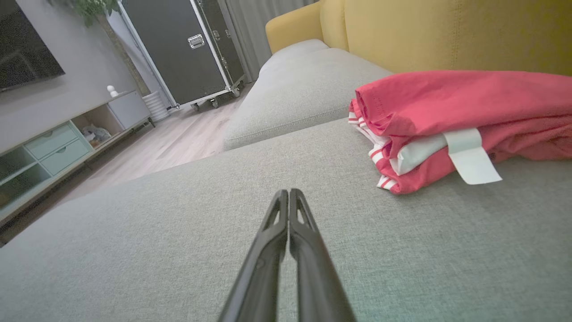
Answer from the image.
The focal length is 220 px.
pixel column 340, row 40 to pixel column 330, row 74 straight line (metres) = 0.98
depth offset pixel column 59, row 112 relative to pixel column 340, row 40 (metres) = 0.58
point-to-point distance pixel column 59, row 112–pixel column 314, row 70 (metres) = 2.64
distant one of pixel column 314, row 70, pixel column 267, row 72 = pixel column 267, row 72
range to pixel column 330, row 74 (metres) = 0.72
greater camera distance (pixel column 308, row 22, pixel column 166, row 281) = pixel column 308, row 22
